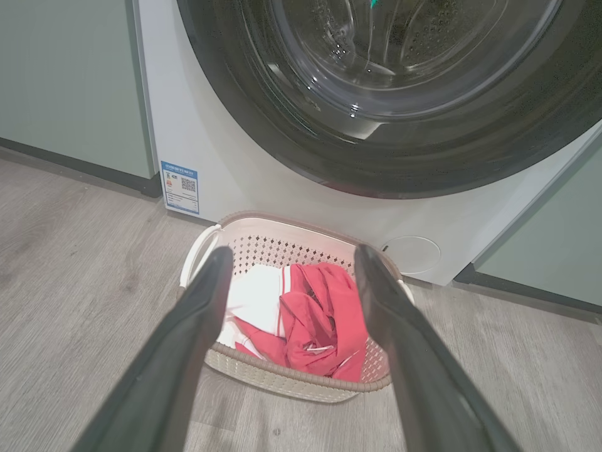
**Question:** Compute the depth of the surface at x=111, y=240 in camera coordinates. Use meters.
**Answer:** 0.609 m

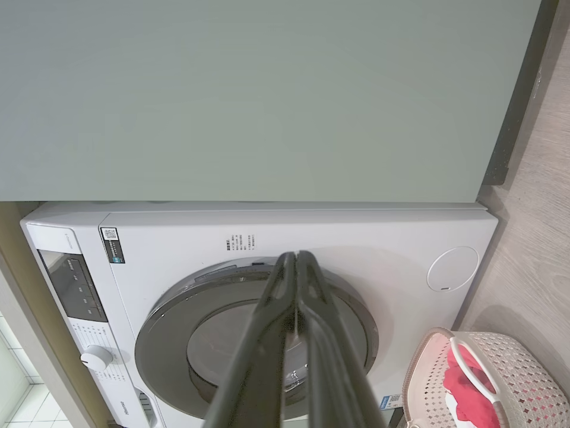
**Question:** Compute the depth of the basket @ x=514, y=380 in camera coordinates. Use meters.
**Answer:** 0.416 m

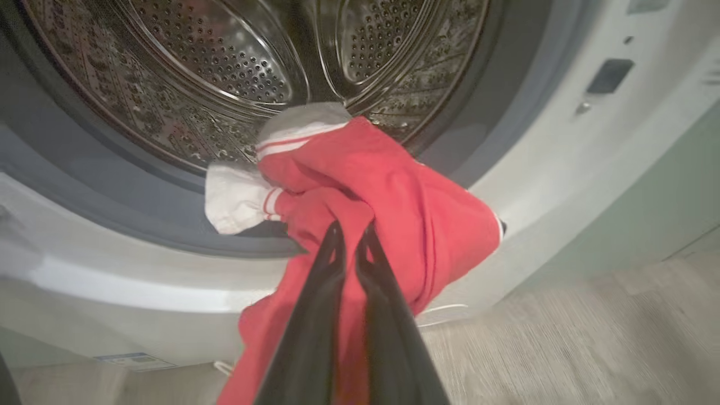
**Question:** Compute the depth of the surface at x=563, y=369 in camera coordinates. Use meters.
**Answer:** 0.555 m

